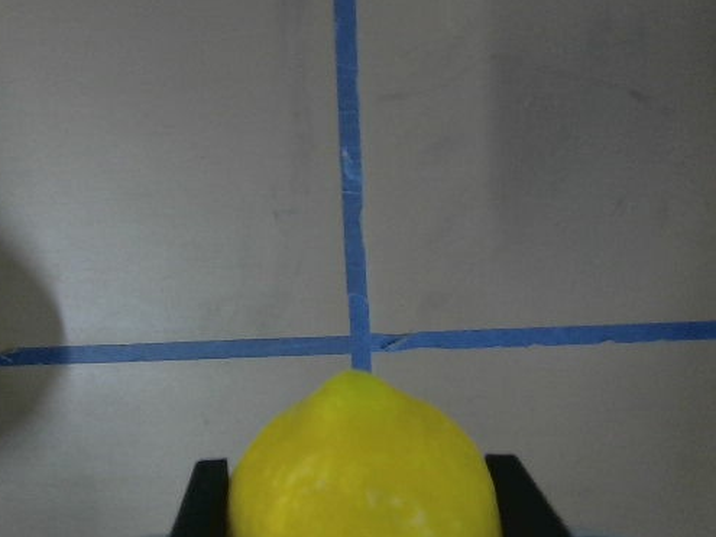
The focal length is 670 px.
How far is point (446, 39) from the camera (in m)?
0.294
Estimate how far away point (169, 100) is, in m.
0.305
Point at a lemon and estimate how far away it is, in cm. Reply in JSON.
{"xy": [362, 495], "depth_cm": 11.8}
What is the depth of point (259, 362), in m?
0.338
